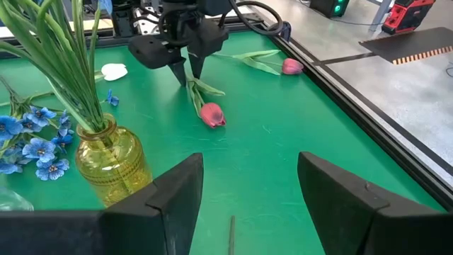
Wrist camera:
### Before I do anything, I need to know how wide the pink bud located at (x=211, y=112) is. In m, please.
Approx. 0.04 metres.

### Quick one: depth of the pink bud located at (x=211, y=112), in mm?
Approx. 374 millimetres.

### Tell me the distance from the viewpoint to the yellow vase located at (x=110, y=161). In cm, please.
Approx. 22 centimetres.

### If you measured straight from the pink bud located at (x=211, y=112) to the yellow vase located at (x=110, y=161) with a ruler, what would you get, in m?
Approx. 0.19 metres.

